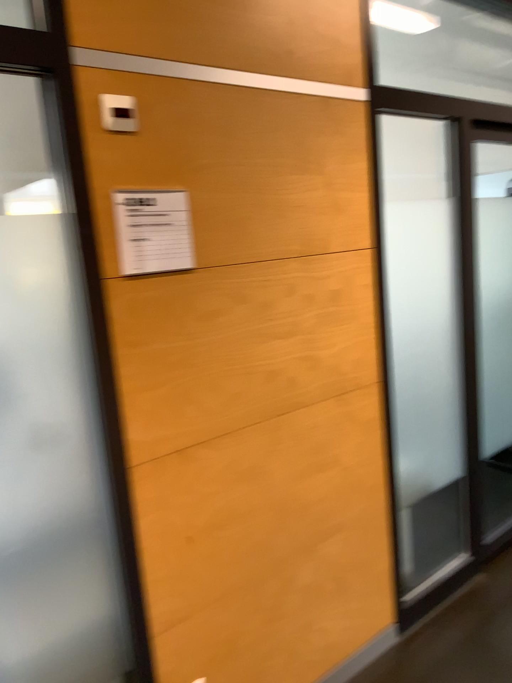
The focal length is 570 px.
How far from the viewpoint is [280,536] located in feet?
6.26

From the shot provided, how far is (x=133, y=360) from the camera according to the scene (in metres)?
1.50

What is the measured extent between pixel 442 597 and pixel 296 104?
2.15 m

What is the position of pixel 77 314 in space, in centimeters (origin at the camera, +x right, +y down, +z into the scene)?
(-44, -5, 139)

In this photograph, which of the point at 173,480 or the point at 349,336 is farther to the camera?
the point at 349,336

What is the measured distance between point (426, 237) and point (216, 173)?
114 cm

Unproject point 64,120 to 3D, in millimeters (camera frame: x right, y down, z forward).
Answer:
(-452, -506, 1339)

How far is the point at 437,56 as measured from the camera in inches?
170

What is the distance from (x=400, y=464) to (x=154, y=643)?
48.8 inches

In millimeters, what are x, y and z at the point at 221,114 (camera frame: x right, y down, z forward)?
(-97, -633, 1635)

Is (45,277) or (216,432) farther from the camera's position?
(216,432)

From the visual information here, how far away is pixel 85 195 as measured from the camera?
1373mm

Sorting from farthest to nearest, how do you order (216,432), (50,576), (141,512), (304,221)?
(304,221)
(216,432)
(141,512)
(50,576)

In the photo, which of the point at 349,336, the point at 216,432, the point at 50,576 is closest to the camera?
the point at 50,576

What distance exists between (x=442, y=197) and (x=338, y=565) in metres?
1.56

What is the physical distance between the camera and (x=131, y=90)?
4.72 feet

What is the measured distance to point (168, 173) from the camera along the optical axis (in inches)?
60.1

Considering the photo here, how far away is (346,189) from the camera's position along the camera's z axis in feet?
6.59

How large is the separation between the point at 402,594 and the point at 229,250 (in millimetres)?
1783

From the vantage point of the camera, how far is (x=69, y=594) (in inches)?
57.0

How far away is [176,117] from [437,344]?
1.55 m

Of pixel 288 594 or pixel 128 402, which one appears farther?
pixel 288 594

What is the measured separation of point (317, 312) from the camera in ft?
6.42
